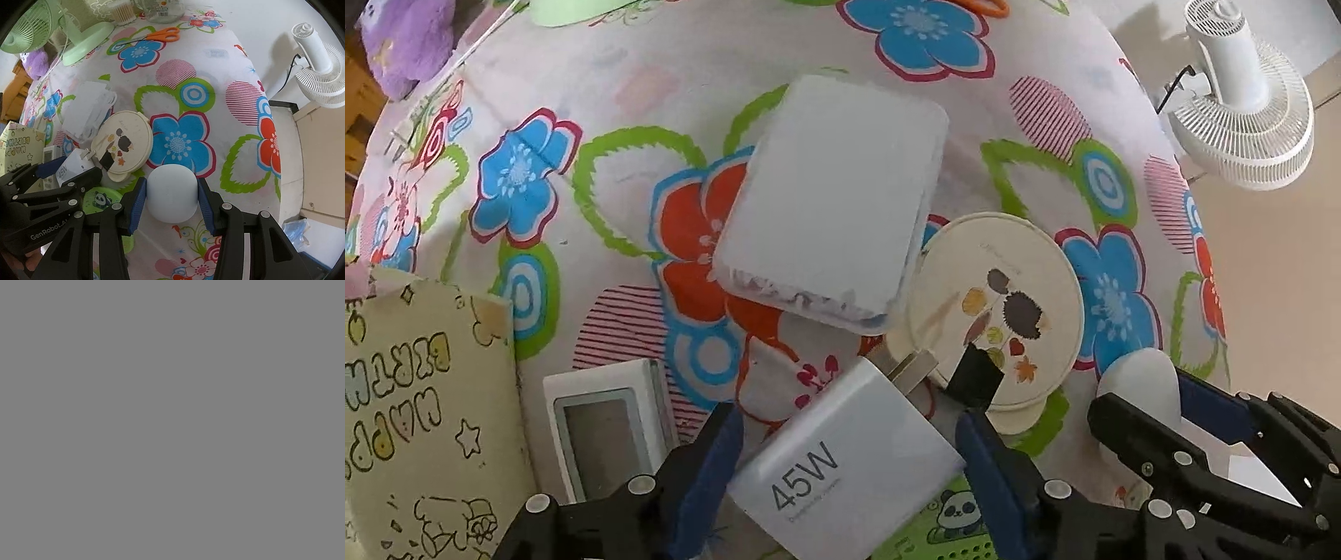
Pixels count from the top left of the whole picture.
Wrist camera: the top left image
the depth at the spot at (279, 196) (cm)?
Looks like 11.3 cm.
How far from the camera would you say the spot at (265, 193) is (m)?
I'd say 0.117 m.
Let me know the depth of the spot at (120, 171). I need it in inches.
The camera is 5.3 in from the spot at (120, 171).
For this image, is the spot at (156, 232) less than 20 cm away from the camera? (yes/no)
Yes
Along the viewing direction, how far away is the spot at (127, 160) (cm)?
13.6 cm.
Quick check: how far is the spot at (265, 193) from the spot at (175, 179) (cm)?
Best guess: 10.8 cm.
